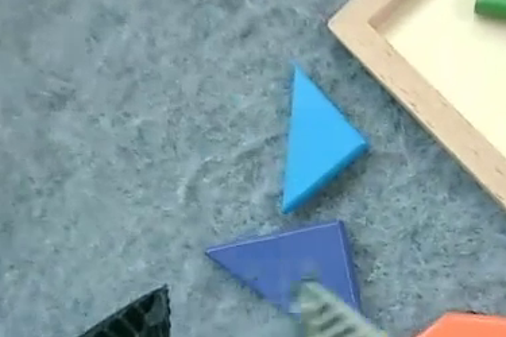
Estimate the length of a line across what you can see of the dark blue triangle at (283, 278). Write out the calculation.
Physical size ≈ 2.4 cm
Edges: (275, 234), (289, 307)
Size in the image = sqrt((289 - 275)^2 + (307 - 234)^2) = 74 px
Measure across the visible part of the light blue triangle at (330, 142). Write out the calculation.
Physical size ≈ 2.5 cm
Edges: (288, 139), (367, 146)
Size in the image = sqrt((367 - 288)^2 + (146 - 139)^2) = 79 px
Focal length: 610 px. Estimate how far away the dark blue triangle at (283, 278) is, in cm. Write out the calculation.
Depth = focal length * physical size / size in the image = 610 * 2.4 / 74 = 19.8 cm
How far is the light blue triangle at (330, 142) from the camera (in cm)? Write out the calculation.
Depth = focal length * physical size / size in the image = 610 * 2.5 / 79 = 19.3 cm
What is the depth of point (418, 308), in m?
0.188
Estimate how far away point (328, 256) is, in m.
0.190
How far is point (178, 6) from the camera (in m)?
0.222
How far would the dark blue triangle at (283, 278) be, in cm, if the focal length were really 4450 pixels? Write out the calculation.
Depth = focal length * physical size / size in the image = 4450 * 2.4 / 74 = 144.3 cm
